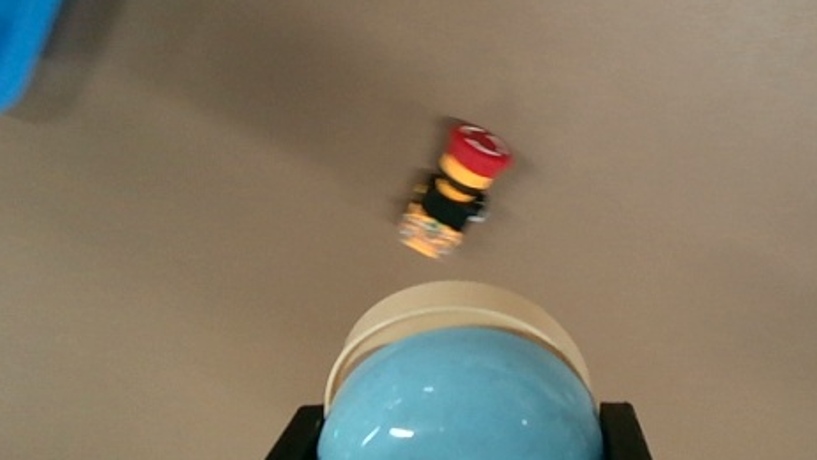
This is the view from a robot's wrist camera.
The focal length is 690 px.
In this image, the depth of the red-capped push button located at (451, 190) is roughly 394 millimetres.
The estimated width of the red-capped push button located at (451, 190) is 42 millimetres.
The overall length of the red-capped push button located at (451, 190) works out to 82 millimetres.
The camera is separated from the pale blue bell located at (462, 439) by 119 millimetres.
